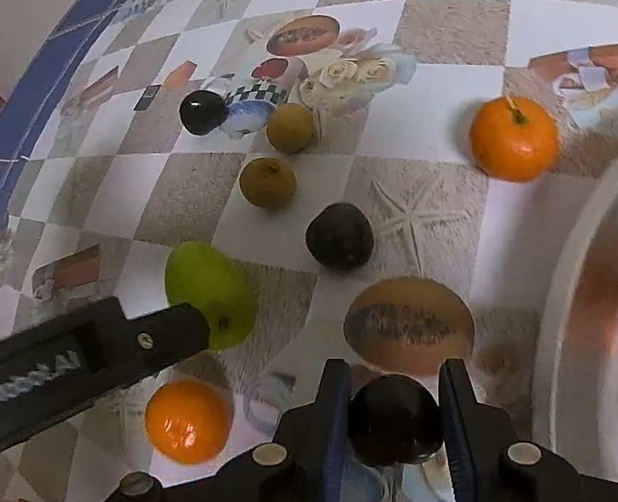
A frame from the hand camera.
Prompt: Does the gap between the lens and the dark round fruit at 394,429 exceed 4 cm? Yes or no?
Response: Yes.

Prompt: Could you tell me how far apart the point at 431,31 and the dark round fruit at 394,429 really are? In centimeters, please. Number only.
Response: 21.3

Prompt: Between the point at 475,21 and the checkered tablecloth at 441,27, what's the distance? In centimeters, please. Number only.
Response: 2.0

Prompt: Determine whether the checkered tablecloth at 441,27 or the point at 65,385 is closer to the camera.
Response: point at 65,385

Prompt: Who is nearer to the camera, the point at 119,379 or the point at 416,168?
Response: point at 119,379

